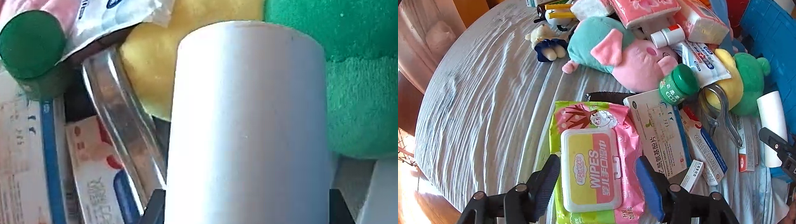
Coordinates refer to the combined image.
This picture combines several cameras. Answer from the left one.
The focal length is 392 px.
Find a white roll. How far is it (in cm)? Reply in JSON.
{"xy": [249, 172], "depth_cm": 8.8}
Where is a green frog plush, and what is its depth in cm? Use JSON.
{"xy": [369, 39], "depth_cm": 15.4}
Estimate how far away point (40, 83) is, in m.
0.194
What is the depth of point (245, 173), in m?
0.088
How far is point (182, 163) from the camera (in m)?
0.095
